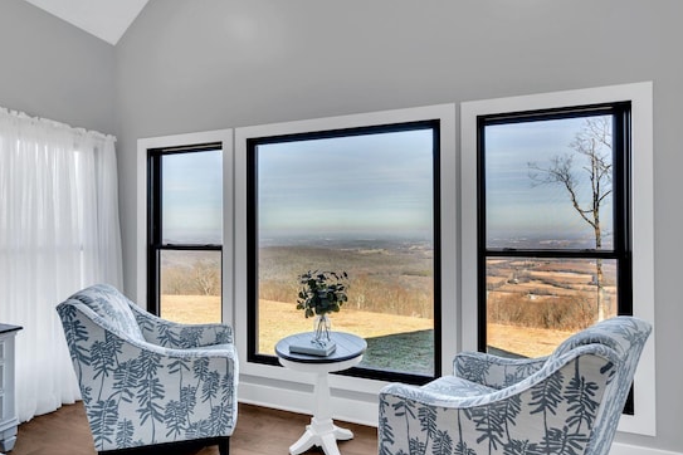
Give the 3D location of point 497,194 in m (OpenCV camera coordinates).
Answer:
(0.96, -0.20, 2.75)

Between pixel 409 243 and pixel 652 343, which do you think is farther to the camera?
pixel 409 243

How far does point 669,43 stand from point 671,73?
6.2 inches

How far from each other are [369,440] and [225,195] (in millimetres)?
2019

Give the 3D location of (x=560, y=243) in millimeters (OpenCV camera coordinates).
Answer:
(1279, 92, 2605)

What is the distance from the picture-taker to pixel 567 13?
8.27ft

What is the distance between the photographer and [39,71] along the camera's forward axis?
3405 millimetres

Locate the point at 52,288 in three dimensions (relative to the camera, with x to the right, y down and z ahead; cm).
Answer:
(-214, 45, 337)

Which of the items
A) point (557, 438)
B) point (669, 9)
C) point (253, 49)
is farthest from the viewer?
point (253, 49)

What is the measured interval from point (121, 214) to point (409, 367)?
2751 millimetres

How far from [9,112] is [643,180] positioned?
13.1ft

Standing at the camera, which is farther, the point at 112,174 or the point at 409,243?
the point at 112,174

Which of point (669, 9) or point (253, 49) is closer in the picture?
point (669, 9)

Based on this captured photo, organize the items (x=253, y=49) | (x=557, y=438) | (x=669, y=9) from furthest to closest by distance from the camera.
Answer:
1. (x=253, y=49)
2. (x=669, y=9)
3. (x=557, y=438)

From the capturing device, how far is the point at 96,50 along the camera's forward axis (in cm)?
384

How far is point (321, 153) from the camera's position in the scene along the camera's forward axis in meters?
3.25

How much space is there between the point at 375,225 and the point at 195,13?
2262 mm

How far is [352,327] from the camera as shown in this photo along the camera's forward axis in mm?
3201

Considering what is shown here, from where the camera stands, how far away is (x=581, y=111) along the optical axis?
99.3 inches

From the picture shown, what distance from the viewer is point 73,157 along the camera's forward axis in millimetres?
3534

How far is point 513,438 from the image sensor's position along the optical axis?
1597 mm

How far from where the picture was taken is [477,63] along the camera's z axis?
272 cm

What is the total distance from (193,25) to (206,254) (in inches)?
72.5
